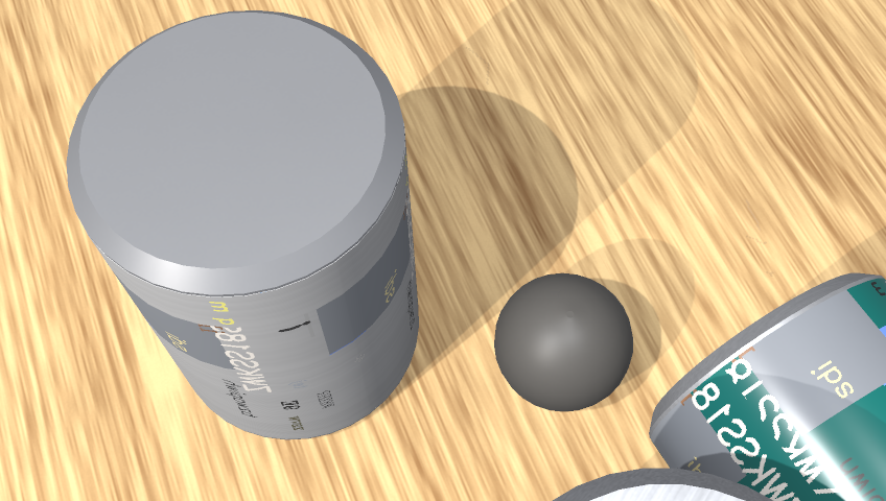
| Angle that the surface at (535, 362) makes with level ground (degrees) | 49 |
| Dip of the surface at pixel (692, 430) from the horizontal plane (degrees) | 64 |
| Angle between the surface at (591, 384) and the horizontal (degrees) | 63 |
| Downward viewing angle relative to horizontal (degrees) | 63 |
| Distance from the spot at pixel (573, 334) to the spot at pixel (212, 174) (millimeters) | 109 |
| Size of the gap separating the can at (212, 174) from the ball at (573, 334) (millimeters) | 23 |
